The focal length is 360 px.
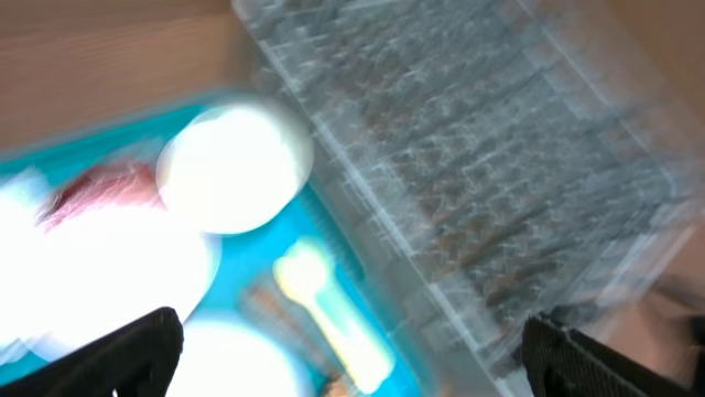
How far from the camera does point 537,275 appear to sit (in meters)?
0.403

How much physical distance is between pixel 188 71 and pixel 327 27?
18.0cm

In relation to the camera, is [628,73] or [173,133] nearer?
[173,133]

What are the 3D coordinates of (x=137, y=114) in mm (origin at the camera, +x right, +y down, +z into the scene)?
(-225, -89, 369)

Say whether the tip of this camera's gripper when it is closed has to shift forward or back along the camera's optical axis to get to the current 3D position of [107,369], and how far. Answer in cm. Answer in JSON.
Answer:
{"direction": "back", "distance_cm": 2.8}

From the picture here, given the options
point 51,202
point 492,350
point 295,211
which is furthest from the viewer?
point 295,211

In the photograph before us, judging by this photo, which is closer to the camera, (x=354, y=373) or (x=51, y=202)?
(x=51, y=202)

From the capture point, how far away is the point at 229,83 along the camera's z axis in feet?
1.365

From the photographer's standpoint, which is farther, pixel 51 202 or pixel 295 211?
pixel 295 211

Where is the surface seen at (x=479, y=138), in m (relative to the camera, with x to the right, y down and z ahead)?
(0.167, -0.081, 0.474)

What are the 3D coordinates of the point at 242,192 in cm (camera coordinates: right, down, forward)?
(-9.7, -0.6, 31.3)

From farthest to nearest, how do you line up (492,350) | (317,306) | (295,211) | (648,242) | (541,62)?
(541,62), (648,242), (295,211), (317,306), (492,350)

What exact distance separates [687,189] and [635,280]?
0.584ft

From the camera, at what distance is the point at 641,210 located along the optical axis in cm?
46.7

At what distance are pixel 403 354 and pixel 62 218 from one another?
12.73 inches

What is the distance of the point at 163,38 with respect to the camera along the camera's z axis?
0.412m

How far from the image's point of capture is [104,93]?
36.8 centimetres

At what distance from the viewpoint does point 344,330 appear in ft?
1.151

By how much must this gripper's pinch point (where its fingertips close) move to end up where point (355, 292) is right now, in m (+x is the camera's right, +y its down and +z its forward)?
(0.003, 0.062, 0.272)

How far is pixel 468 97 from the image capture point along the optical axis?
494 mm

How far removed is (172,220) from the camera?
30.1cm

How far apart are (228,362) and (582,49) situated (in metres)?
0.655

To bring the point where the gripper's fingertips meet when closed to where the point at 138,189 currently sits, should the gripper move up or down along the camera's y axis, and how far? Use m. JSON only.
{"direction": "up", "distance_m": 0.043}

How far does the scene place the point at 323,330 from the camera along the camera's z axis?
34.5cm

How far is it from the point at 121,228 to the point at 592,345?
0.322 meters

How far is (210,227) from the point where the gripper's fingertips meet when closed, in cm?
24.3

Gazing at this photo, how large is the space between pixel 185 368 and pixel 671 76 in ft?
2.673
